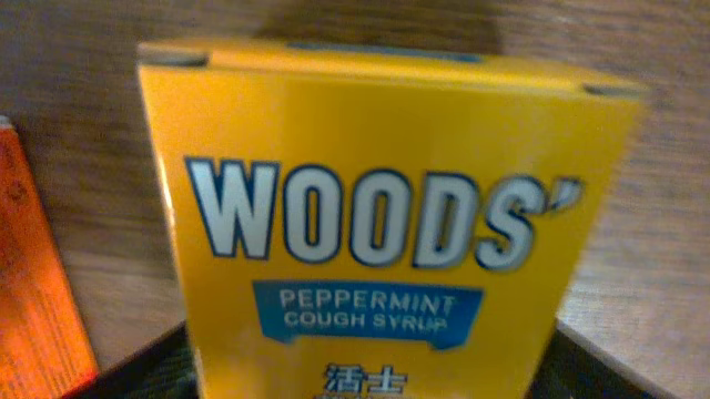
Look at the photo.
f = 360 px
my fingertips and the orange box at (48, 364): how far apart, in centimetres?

8.0 cm, roughly.

